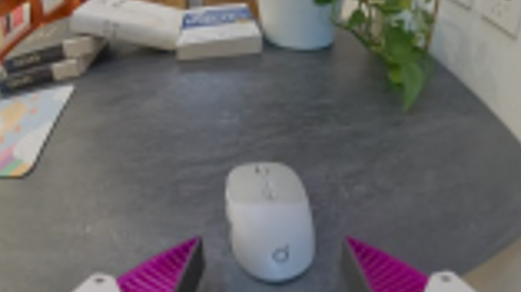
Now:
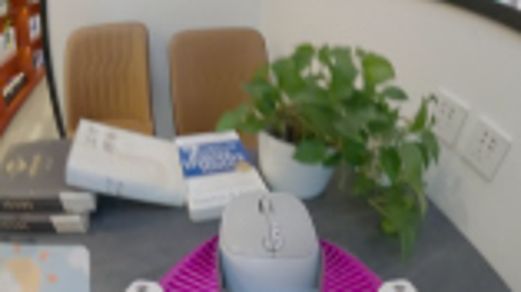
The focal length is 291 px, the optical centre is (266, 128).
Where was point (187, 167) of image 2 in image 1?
[187, 22]
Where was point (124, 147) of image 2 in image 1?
[131, 7]
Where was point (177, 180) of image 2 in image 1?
[173, 28]
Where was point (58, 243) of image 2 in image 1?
[51, 87]
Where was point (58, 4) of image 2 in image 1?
out of view
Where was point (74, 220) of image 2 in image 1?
[71, 64]
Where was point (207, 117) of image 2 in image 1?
hidden
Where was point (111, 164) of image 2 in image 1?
[112, 12]
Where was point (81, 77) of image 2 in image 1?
hidden
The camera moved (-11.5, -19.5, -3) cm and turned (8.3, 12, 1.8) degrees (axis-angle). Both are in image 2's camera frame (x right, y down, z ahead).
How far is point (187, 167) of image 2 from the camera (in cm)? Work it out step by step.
In image 1: (187, 22)
Lens distortion: too large to triangulate
Depth: about 53.0 cm
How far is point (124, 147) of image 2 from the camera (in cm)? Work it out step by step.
In image 1: (131, 7)
Lens distortion: too large to triangulate
Depth: about 48.2 cm
